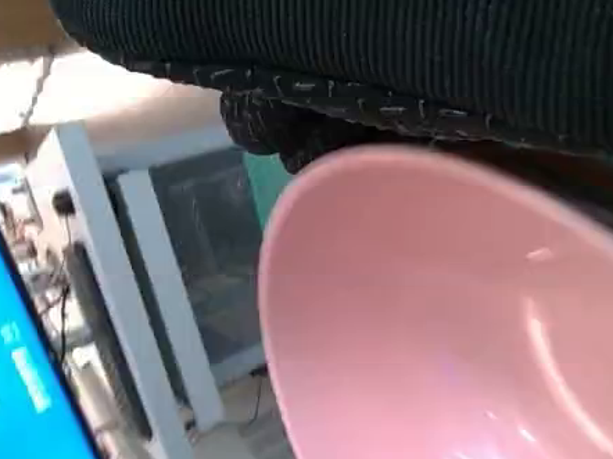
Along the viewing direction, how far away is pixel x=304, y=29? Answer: 2.6 in
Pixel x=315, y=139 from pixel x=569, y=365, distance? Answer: 3.1 in
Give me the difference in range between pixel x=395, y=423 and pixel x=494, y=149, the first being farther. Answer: 2.8 in
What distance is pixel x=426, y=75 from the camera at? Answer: 2.4 in
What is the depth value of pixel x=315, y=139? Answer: 3.8 in
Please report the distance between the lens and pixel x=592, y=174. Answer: 2.8 in
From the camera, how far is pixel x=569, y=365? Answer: 5.0 in
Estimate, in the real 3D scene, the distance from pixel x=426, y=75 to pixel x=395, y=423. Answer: 4.2 in
